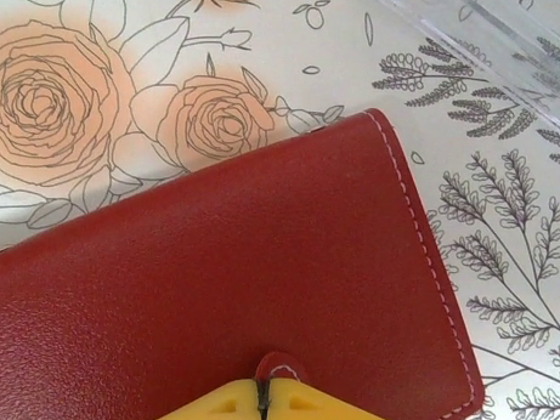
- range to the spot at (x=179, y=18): 11.7 cm.
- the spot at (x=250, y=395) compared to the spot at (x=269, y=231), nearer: The spot at (x=250, y=395).
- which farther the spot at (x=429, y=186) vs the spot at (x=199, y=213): The spot at (x=429, y=186).
